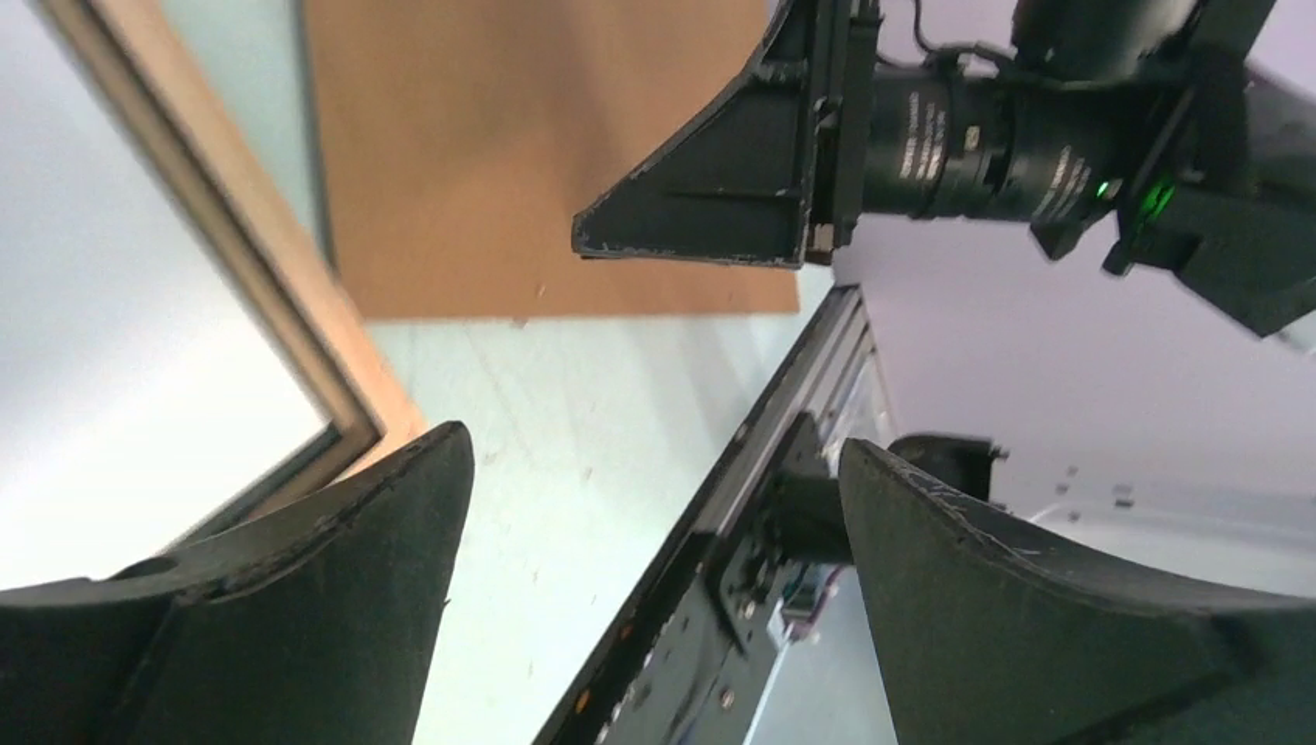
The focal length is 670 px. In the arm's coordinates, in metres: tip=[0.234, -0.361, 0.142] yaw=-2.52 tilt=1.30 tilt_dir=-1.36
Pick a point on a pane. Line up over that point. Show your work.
Pane: pixel (157, 407)
Going straight down, the gripper lands at: (332, 475)
Offset right in the image ~ -0.053 m
Offset up in the image ~ 0.017 m
Image right, in the arm's axes = (cos(yaw), sin(yaw)) = (cos(-2.52), sin(-2.52)) = (-0.813, -0.582)
Image up, in the arm's axes = (-sin(yaw), cos(yaw)) = (0.582, -0.813)
Move = offset right * image right + offset up * image up = -0.053 * (-0.813, -0.582) + 0.017 * (0.582, -0.813) = (0.053, 0.017) m
New position = tip + move = (0.234, -0.361) + (0.053, 0.017) = (0.287, -0.344) m
Distance to move = sqrt(0.053**2 + 0.017**2) = 0.056 m
Already lined up (within 0.02 m)? 0.056 >= 0.02, so no
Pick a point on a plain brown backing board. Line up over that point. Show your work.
Plain brown backing board: pixel (495, 101)
Going straight down, the gripper lands at: (332, 475)
Offset right in the image ~ 0.057 m
Offset up in the image ~ 0.169 m
Image right, in the arm's axes = (cos(yaw), sin(yaw)) = (cos(-2.52), sin(-2.52)) = (-0.813, -0.582)
Image up, in the arm's axes = (-sin(yaw), cos(yaw)) = (0.582, -0.813)
Move = offset right * image right + offset up * image up = 0.057 * (-0.813, -0.582) + 0.169 * (0.582, -0.813) = (0.052, -0.171) m
New position = tip + move = (0.234, -0.361) + (0.052, -0.171) = (0.286, -0.532) m
Distance to move = sqrt(0.052**2 + (-0.171)**2) = 0.179 m
Already lined up (within 0.02 m)? 0.179 >= 0.02, so no
